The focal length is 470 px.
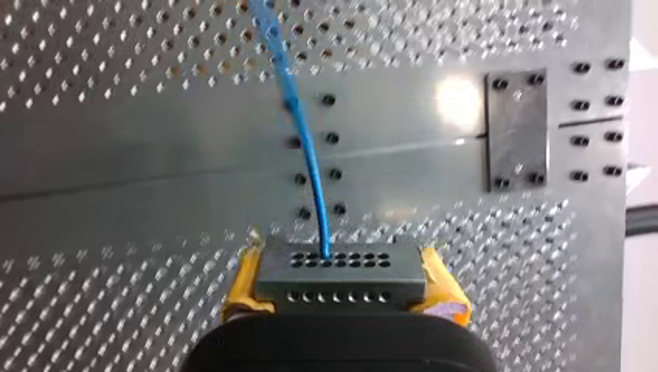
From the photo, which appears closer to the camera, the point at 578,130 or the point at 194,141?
the point at 194,141

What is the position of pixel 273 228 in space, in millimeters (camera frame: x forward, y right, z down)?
(396, -49, 25)

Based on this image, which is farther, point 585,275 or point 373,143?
point 585,275

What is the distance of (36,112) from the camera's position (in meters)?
0.360

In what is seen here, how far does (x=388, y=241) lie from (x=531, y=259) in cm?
13.3

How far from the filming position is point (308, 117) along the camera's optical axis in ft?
1.241

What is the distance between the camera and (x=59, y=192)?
375 millimetres

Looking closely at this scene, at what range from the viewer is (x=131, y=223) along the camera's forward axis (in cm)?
38.5

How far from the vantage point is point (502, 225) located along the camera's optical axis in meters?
0.414

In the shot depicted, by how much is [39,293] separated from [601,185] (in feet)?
1.613

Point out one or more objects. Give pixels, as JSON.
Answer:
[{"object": "connector", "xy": [342, 282]}, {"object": "blue cable", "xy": [306, 155]}]

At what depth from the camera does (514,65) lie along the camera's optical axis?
0.383 metres

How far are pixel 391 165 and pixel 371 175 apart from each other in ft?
0.063

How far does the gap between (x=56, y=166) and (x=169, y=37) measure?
0.446 feet

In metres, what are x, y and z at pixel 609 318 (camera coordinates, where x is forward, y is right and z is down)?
(0.442, 0.262, 0.113)

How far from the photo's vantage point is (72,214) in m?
0.380

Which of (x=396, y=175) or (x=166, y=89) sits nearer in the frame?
(x=166, y=89)

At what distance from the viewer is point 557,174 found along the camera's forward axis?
40.7 cm
